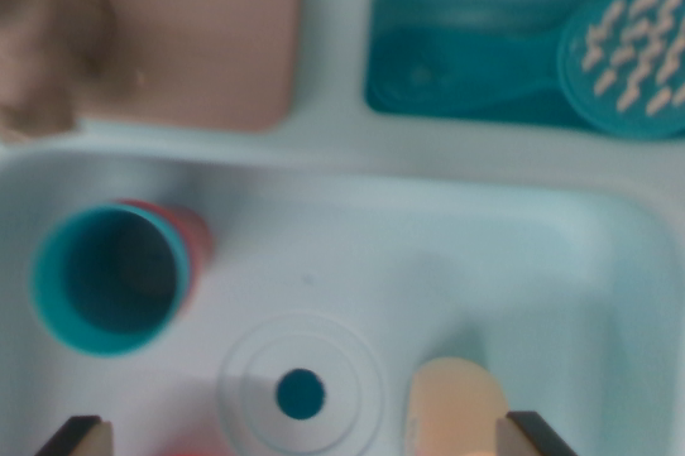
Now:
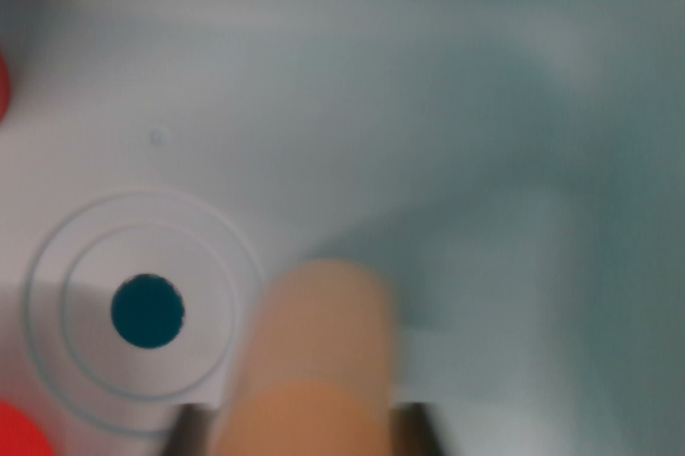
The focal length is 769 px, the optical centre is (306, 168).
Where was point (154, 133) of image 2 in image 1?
[304, 273]
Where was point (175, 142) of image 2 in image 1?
[318, 279]
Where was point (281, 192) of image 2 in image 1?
[390, 311]
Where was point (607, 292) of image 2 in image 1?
[611, 378]
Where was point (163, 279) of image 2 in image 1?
[310, 371]
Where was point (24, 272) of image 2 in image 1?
[217, 369]
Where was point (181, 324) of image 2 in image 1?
[323, 401]
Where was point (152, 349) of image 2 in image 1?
[304, 419]
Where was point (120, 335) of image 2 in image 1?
[282, 410]
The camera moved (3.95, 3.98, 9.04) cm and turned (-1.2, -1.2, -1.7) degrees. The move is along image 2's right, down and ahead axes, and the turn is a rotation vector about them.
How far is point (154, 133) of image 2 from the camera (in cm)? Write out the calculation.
Match in image 1: (304, 273)
Lens distortion: small
Without the rotation = (304, 273) rotated by (1.2, 1.2, 1.7) degrees = (317, 257)
Disparity in x = 317 - 154 = 163 px
Pixels from centre = 317 - 306 = 11 px
Depth = (focal length * move right - pixels from centre * move ahead) / disparity = (769 * 3.95 - 11 * 9.04) / 163 = (3037.55 - 99.44) / 163 = 2938.11 / 163 = 18.0 cm
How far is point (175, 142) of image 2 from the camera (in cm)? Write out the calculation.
Match in image 1: (318, 279)
Lens distortion: small
Without the rotation = (318, 279) rotated by (1.2, 1.2, 1.7) degrees = (331, 263)
Disparity in x = 331 - 175 = 156 px
Pixels from centre = 331 - 306 = 25 px
Depth = (focal length * move right - pixels from centre * move ahead) / disparity = (769 * 3.95 - 25 * 9.04) / 156 = (3037.55 - 226) / 156 = 2811.55 / 156 = 18.0 cm
